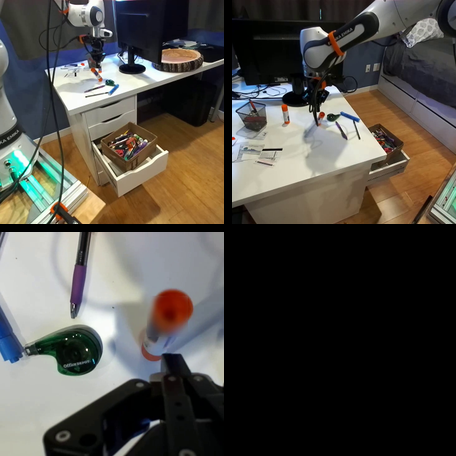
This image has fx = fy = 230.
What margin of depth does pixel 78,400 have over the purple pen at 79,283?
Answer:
About 42 mm.
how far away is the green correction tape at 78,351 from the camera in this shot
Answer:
Somewhere near 246 mm.
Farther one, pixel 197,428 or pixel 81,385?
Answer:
Pixel 81,385 is farther.
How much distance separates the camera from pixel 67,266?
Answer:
About 250 mm.
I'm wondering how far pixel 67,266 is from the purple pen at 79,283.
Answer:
Approximately 25 mm.
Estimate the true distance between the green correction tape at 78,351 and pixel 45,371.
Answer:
Roughly 60 mm in a straight line.
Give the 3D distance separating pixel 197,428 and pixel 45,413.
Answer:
Estimated: 247 mm.
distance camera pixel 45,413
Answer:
Estimated at 293 mm.
